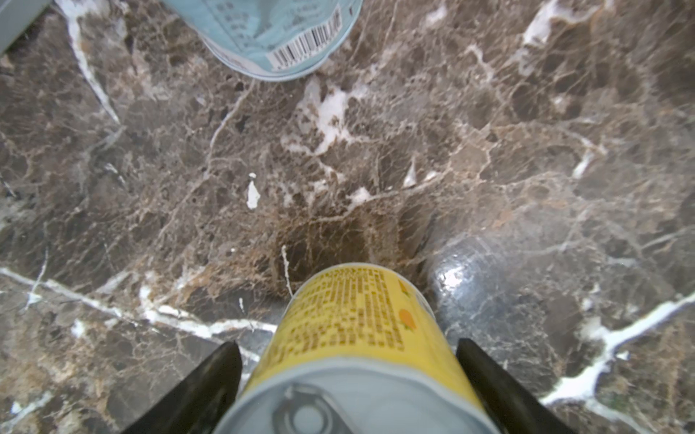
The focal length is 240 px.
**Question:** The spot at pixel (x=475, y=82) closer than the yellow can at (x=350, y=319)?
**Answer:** no

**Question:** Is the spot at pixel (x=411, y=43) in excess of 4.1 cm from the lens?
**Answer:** yes

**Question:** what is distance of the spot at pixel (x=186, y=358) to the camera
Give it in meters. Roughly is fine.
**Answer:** ~0.12 m

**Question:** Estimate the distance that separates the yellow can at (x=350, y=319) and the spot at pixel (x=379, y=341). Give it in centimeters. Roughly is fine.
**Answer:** ~1 cm

